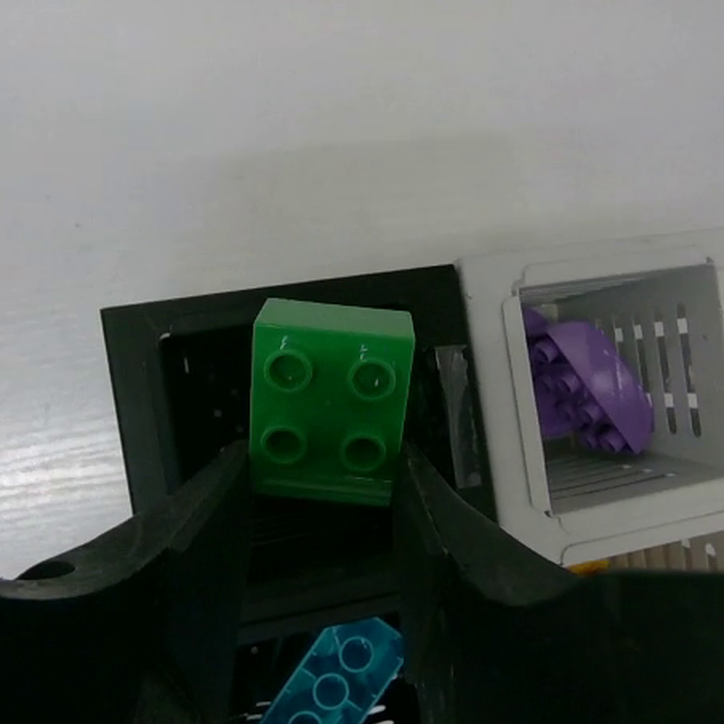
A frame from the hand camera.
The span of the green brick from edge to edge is 3.0 centimetres.
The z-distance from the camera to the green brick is 12.1 centimetres.
